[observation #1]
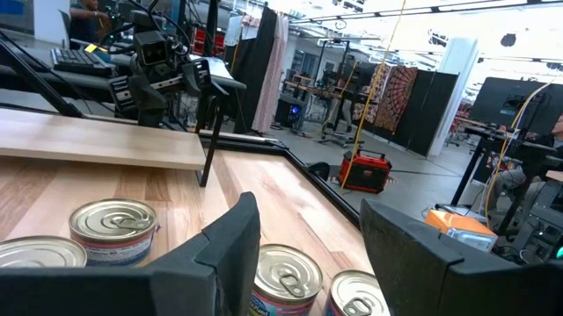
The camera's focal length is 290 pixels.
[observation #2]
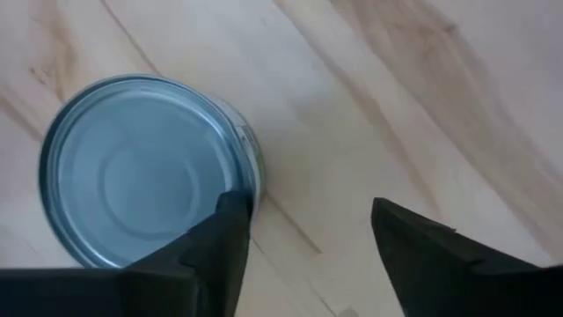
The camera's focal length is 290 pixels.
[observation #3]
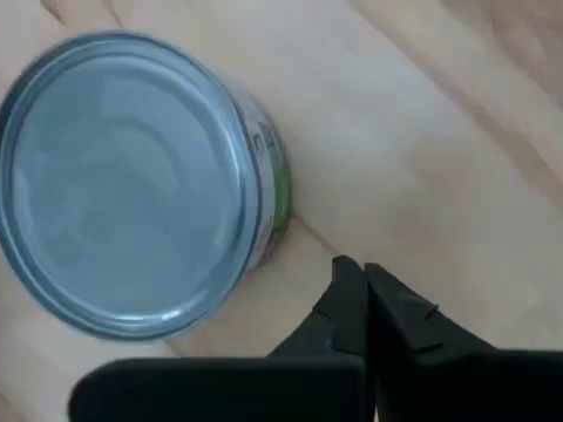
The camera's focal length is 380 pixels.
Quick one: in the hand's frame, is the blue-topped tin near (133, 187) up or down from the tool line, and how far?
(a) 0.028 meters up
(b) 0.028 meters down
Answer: a
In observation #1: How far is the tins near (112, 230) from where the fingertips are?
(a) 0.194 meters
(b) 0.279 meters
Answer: b
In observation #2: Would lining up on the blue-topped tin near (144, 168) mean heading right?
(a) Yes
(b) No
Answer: b
